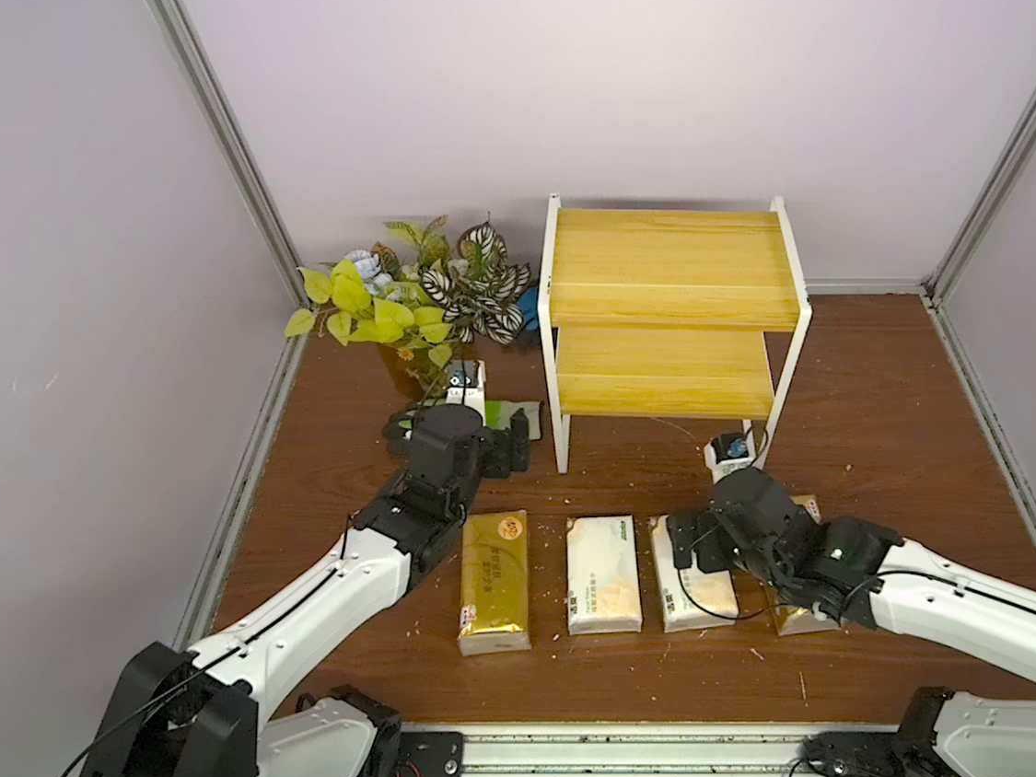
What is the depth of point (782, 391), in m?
0.818
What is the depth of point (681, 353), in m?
0.928
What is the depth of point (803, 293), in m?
0.728
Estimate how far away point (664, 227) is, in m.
0.843
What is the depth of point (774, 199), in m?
0.841
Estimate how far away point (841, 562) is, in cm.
56.7
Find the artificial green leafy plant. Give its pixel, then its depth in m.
(423, 287), 0.849 m
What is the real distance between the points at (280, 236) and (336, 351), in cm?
21.9
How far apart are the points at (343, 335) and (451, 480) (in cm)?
36.1
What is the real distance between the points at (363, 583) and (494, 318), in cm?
42.9
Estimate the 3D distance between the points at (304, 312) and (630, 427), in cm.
50.4
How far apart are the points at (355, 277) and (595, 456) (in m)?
0.433
